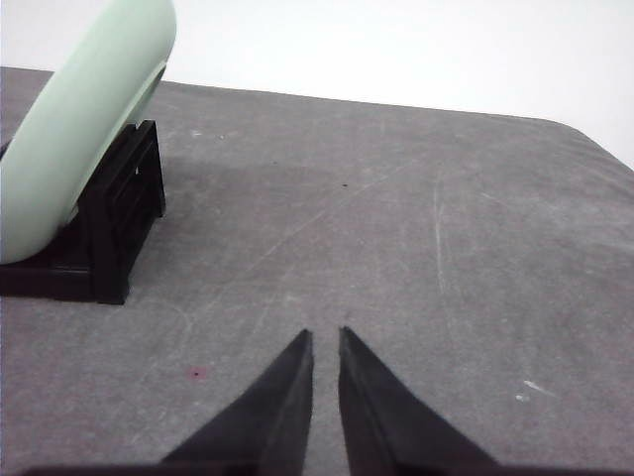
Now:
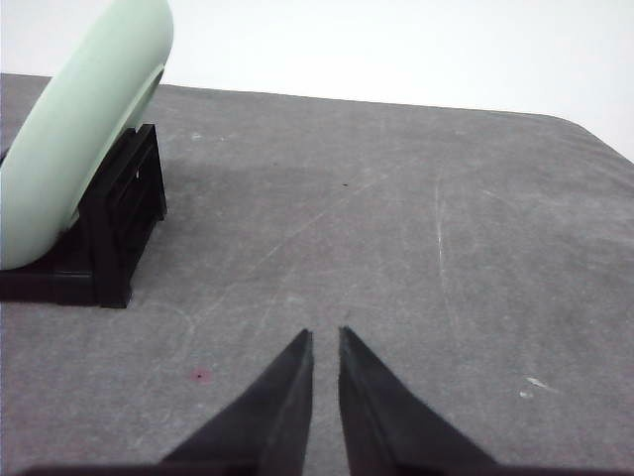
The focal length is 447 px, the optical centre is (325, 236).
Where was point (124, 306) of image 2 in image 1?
[121, 303]
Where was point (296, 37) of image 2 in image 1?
[298, 36]
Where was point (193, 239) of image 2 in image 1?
[192, 237]
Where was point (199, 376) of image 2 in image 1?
[196, 374]
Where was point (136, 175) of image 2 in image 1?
[135, 171]
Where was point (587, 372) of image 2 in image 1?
[584, 376]
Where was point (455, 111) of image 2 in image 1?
[455, 114]
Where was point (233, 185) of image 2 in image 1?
[232, 184]
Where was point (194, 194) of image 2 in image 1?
[193, 192]
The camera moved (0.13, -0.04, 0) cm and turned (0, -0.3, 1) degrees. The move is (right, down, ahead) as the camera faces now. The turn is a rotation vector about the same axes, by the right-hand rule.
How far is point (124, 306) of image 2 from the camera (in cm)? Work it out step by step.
Same point in image 1: (121, 303)
Lens distortion: small
Corrected for the turn = (121, 303) rotated by (0, 0.3, -1) degrees = (125, 306)
Parallax in x = 125 - 124 = 1 px, too small to triangulate
Depth by eye ≈ 28.5 cm
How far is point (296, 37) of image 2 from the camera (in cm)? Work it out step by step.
Same point in image 1: (298, 36)
Lens distortion: small
Corrected for the turn = (298, 36) rotated by (0, 0.3, -1) degrees = (297, 37)
Parallax in x = 297 - 296 = 1 px, too small to triangulate
Depth by eye ≈ 64.5 cm
